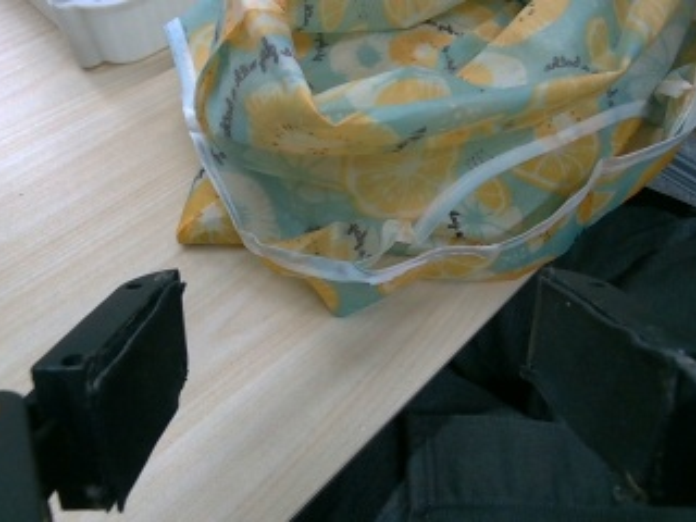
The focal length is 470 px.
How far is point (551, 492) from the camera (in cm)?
20.1
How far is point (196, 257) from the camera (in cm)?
20.2
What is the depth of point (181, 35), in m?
0.211
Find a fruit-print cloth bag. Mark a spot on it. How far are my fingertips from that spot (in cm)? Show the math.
Where the fingertips would meet: pixel (362, 292), depth ≈ 11.4 cm
Fruit-print cloth bag: pixel (425, 133), depth ≈ 13.8 cm
Forward = object depth − fingertip depth = 13.8 − 11.4 = 2.4 cm
Right of the fingertips ≈ 2.1 cm
Down from the fingertips ≈ -4.5 cm
Straight-line distance = √(forward² + right² + down²) = √(2.4² + 2.1² + (-4.5)²) = 5.5 cm
